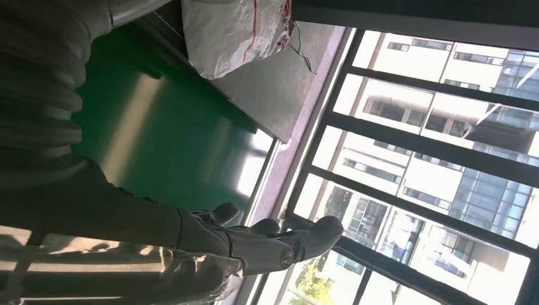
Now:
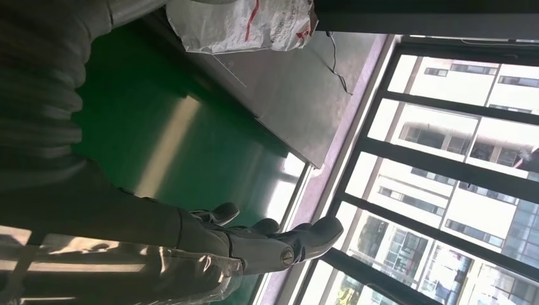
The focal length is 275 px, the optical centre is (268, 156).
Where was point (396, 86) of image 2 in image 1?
[360, 62]
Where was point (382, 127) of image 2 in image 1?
[347, 101]
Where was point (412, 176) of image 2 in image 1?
[374, 148]
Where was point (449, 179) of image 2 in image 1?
[407, 150]
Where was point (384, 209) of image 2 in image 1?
[349, 179]
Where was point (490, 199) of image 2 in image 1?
[441, 167]
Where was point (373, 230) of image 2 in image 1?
[338, 199]
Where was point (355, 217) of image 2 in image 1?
[321, 188]
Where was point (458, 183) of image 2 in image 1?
[414, 153]
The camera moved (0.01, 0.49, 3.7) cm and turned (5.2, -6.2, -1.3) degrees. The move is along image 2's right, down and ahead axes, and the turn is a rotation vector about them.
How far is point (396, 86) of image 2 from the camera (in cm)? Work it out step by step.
Match in image 1: (360, 62)
Lens distortion: small
With the camera's turn undone = (360, 62) rotated by (-5.2, 6.2, 1.3) degrees = (393, 88)
Parallax in x = 393 − 396 = -3 px, too small to triangulate
Depth ≈ 252.4 cm
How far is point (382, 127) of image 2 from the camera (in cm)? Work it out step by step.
Match in image 1: (347, 101)
Lens distortion: small
With the camera's turn undone = (347, 101) rotated by (-5.2, 6.2, 1.3) degrees = (380, 127)
Parallax in x = 380 − 382 = -2 px, too small to triangulate
Depth ≈ 245.7 cm
